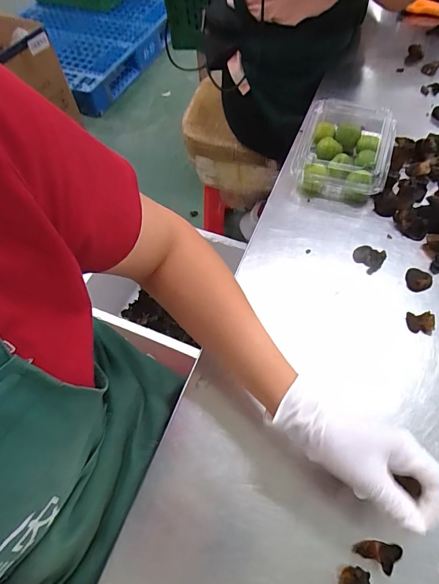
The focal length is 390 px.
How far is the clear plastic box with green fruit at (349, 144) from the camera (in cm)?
62.4
